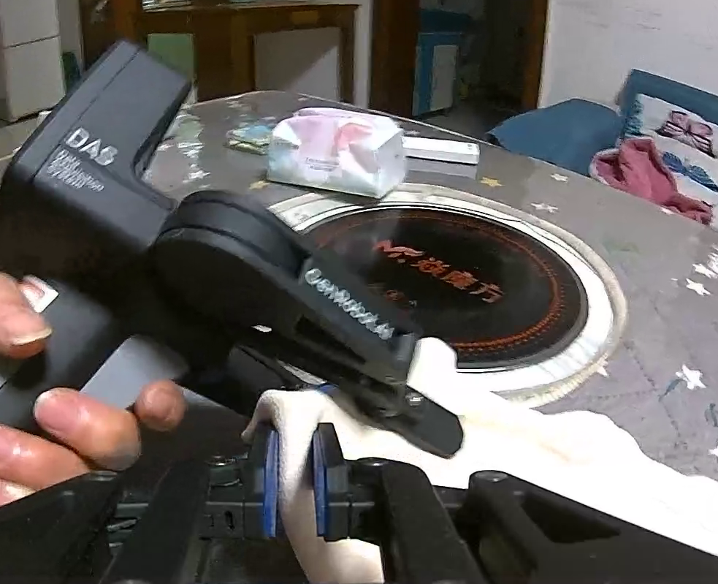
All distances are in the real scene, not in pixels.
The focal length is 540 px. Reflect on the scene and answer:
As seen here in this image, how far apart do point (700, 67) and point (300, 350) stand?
6.778ft

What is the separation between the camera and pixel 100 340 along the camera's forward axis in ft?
0.504

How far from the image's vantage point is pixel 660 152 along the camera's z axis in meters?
1.496

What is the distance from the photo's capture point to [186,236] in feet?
0.447

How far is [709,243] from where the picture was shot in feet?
1.649

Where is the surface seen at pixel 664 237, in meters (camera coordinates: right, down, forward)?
(0.320, -0.058, 0.499)

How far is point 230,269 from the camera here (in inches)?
5.58

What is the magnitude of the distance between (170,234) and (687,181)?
1697mm

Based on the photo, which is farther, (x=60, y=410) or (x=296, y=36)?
(x=296, y=36)

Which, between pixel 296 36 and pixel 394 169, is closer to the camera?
pixel 394 169

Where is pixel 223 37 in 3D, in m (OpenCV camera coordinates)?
(-0.538, -1.063, 2.031)

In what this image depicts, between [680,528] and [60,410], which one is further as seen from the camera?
[680,528]

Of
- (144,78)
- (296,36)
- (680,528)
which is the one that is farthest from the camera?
(296,36)

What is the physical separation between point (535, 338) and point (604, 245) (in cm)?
18.0

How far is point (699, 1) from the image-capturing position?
145.3 centimetres

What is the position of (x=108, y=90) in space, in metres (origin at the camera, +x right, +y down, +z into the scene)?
(-0.077, -0.064, 0.149)

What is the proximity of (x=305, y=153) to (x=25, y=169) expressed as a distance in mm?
399

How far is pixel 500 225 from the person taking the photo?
49.2 centimetres

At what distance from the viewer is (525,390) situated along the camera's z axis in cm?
30.1

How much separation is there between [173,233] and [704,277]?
0.479 meters

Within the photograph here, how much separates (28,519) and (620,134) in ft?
6.397

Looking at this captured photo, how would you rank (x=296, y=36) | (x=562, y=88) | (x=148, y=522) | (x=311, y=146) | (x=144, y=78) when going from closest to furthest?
(x=148, y=522) → (x=144, y=78) → (x=311, y=146) → (x=562, y=88) → (x=296, y=36)

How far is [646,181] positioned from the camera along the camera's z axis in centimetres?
135.2
